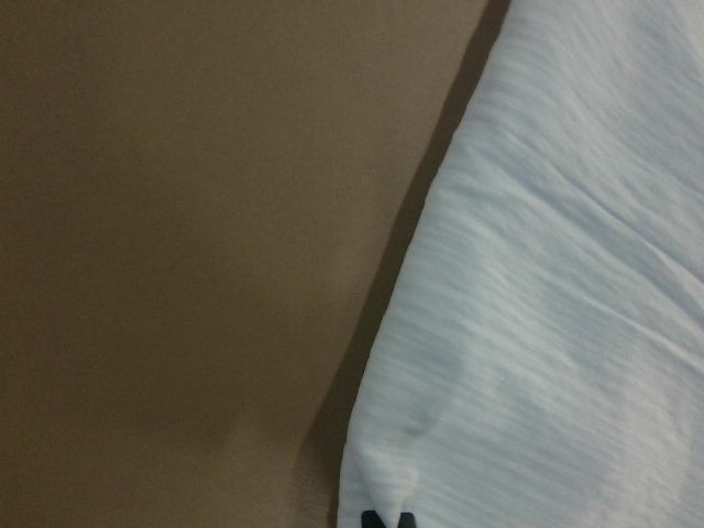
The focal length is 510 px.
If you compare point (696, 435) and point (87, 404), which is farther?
point (696, 435)

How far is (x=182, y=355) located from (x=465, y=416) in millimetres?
90

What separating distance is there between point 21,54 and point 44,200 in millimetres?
39

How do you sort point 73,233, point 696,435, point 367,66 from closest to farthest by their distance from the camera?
point 73,233, point 367,66, point 696,435

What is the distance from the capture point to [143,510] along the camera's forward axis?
0.147 meters

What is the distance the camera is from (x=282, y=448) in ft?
0.514

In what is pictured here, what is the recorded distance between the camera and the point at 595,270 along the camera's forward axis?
0.591ft

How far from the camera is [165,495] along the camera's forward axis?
0.148 metres

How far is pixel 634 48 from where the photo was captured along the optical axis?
185 mm

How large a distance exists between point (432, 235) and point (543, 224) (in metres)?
0.040

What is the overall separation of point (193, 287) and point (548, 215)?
0.118 meters

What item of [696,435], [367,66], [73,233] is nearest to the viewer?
[73,233]

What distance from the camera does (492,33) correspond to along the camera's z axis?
0.566 ft

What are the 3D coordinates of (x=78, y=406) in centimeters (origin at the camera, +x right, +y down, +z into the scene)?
(-7.6, 3.9, 14.1)

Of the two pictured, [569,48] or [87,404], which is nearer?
[87,404]

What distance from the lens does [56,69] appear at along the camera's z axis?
0.452ft

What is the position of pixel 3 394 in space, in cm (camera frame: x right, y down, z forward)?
(-9.4, 3.4, 13.7)

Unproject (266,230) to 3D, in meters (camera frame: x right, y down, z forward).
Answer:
(-0.026, -0.011, 0.154)

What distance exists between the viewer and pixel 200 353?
0.149 meters

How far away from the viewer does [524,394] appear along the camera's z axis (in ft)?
0.566

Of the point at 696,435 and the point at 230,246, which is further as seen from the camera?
the point at 696,435

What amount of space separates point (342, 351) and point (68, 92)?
107mm

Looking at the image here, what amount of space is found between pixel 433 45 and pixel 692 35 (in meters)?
0.106
